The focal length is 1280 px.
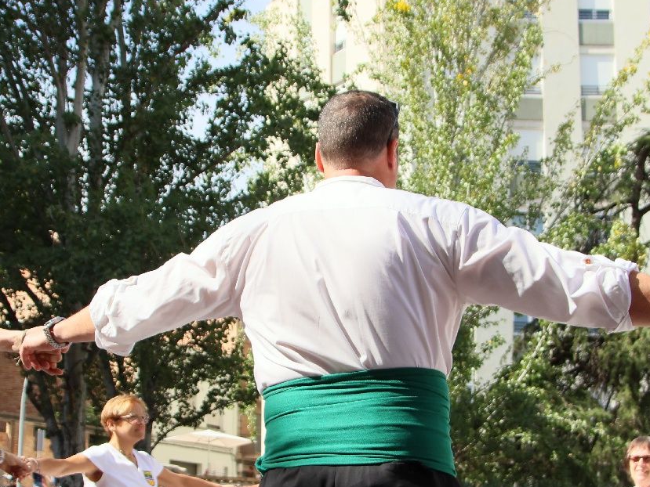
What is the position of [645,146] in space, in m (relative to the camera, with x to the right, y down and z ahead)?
(8.14, -2.47, 32.76)

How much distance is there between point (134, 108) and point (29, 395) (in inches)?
211

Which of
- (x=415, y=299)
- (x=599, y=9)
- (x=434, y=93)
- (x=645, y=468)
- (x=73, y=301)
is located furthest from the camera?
(x=599, y=9)

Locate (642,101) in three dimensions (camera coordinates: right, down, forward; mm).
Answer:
(6693, -2990, 27251)

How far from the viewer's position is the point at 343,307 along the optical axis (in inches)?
123

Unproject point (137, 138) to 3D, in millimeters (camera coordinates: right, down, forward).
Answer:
(-3261, -1816, 22357)

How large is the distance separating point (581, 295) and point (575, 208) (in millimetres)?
24871

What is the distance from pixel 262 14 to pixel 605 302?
27439 mm

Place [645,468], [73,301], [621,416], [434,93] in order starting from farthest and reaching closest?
[621,416], [434,93], [73,301], [645,468]

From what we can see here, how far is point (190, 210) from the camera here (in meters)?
21.9

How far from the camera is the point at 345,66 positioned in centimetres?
5063

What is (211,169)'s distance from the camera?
899 inches

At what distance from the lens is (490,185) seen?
24438 mm

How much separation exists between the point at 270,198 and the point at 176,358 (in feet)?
13.8

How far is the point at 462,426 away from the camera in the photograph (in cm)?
2348

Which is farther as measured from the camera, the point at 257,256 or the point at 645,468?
the point at 645,468

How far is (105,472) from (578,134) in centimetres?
4543

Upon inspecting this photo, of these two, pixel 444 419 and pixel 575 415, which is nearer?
pixel 444 419

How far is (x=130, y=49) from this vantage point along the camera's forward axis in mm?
22626

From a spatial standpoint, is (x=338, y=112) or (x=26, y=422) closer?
(x=338, y=112)

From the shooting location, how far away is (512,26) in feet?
86.7

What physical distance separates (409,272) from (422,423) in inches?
15.0

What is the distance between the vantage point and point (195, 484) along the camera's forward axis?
8117mm
